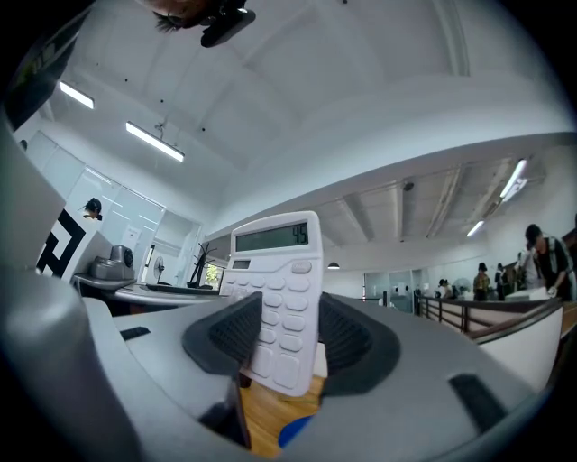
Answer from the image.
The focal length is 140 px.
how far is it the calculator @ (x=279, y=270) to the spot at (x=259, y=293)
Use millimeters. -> 27
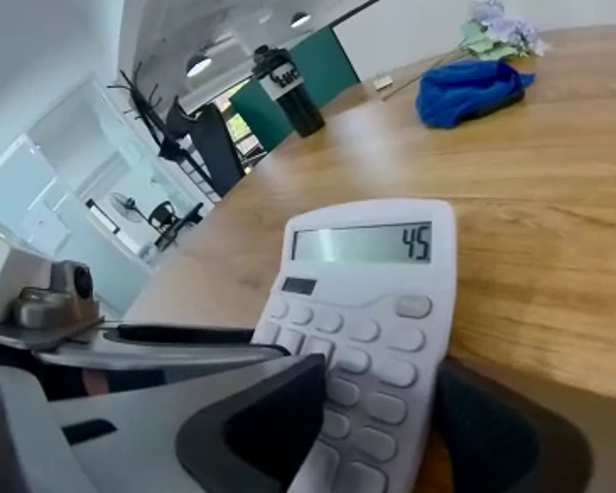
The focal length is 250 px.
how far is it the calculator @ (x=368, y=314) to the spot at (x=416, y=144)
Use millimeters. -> 218
